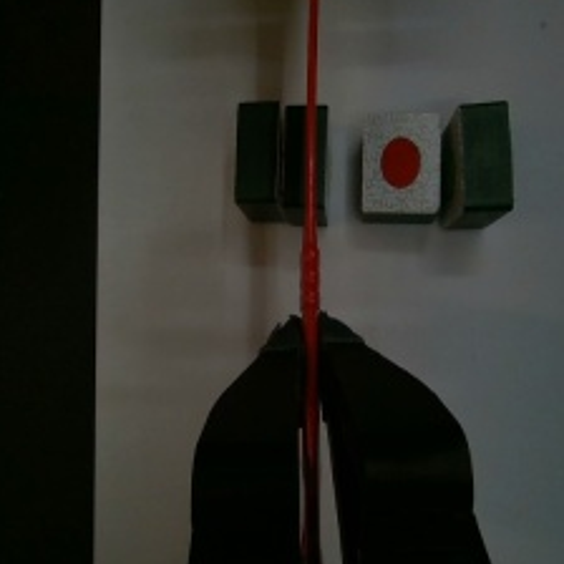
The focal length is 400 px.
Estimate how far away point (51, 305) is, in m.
0.232
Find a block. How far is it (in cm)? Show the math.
Pixel: (477, 144)
Edge pixels: (444, 164), (509, 164)
Apparent span = 509 - 444 = 65 px
True span ≈ 3.0 cm
Distance = focal length · true span / apparent span = 400 · 3.0 / 65 = 18.5 cm
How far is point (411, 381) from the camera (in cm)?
8.9
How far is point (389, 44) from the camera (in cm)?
21.5
